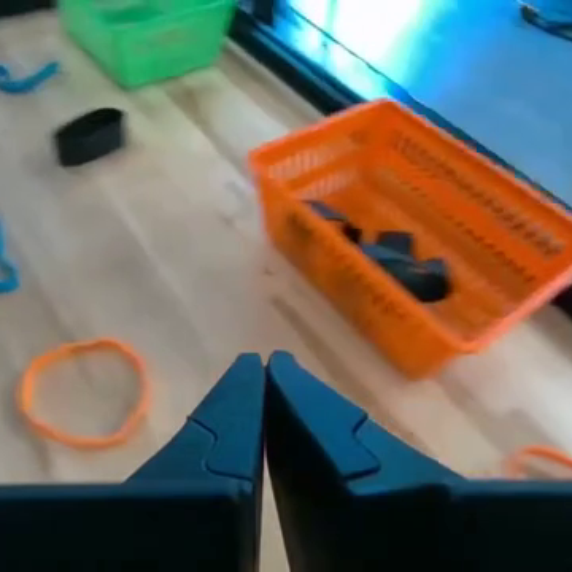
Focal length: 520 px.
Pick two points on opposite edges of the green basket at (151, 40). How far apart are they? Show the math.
Actual size ≈ 12.3 cm
Edge pixels: (78, 43), (221, 43)
Apparent size = 221 - 78 = 143 px
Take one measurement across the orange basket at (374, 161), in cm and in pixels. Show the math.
Actual size ≈ 11.6 cm
Edge pixels: (330, 300), (478, 153)
Apparent size = √((478 - 330)² + (300 - 153)²) = 209 px
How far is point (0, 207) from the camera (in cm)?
32.7
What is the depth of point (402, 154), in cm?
31.9
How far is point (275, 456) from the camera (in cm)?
8.6
